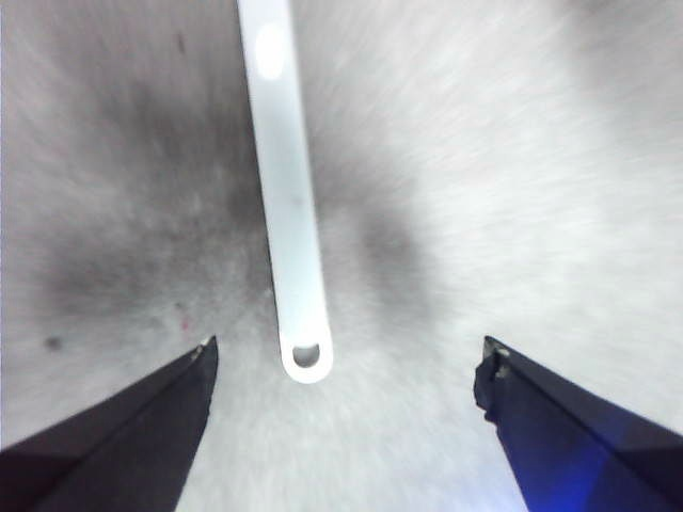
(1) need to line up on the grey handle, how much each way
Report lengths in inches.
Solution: left 0.9 inches, up 1.2 inches
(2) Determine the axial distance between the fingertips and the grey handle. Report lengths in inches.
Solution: 2.7 inches
